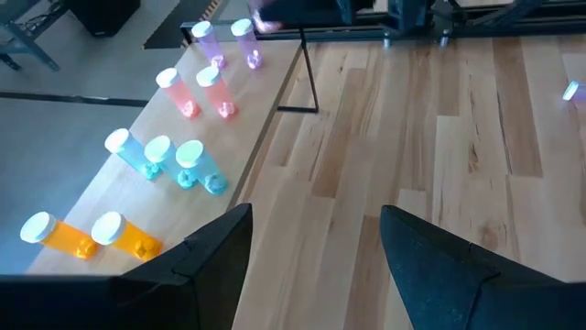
**Question:** To keep clear of the magenta bottle @ <202, 30>, which way should the gripper head, left or right, from the camera's view?
**Answer:** Right

**Question:** Zoomed in at the bottom of this image and scrolling up, which of the magenta bottle @ <202, 30> or the orange bottle @ <46, 230> comes into view first?
**Answer:** The orange bottle

**Question:** Which side of the orange bottle @ <46, 230>, right or left in the camera view, faces away from the magenta bottle @ <202, 30>?
**Answer:** Left

**Question:** To keep a napkin apart from the orange bottle @ <46, 230>, which side of the photo, left or right, should it be placed on?
**Answer:** Right

**Question:** Cutting a taut straight cable from the camera to each object, which object, the magenta bottle @ <202, 30> or the orange bottle @ <46, 230>, gets the shorter cable?
**Answer:** The orange bottle

